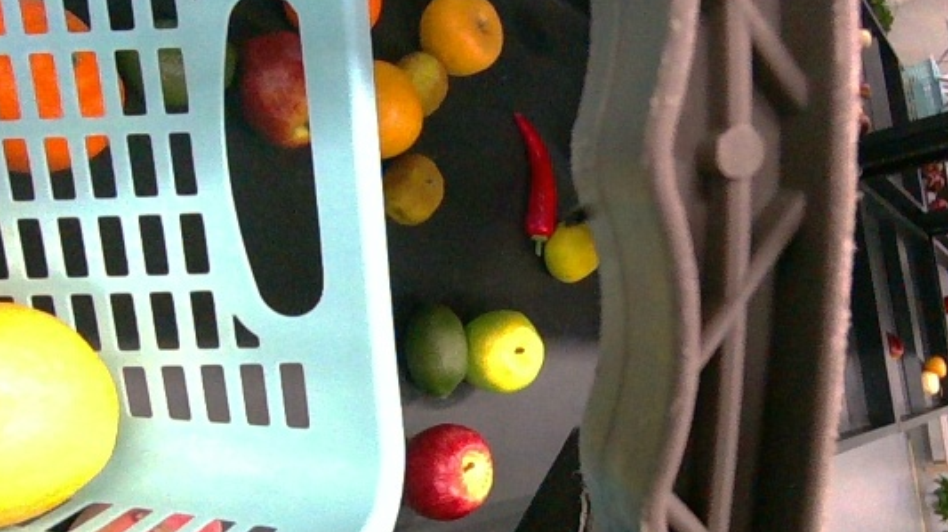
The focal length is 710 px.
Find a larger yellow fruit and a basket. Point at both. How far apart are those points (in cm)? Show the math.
Larger yellow fruit: pixel (41, 413), depth ≈ 21.7 cm
Basket: pixel (176, 317), depth ≈ 24.1 cm
Offset in the image plane ≈ 4.1 cm
Depth offset = 24.1 - 21.7 = 2.4 cm
Total distance = √(offset in the image plane² + depth offset²) = √(4.1² + 2.4²) = 4.8 cm
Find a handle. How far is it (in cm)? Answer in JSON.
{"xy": [726, 157], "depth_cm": 6.4}
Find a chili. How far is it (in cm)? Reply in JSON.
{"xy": [539, 178], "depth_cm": 78.6}
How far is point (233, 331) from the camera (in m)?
0.244
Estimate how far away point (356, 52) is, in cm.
20.7
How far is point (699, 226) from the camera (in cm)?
6.6
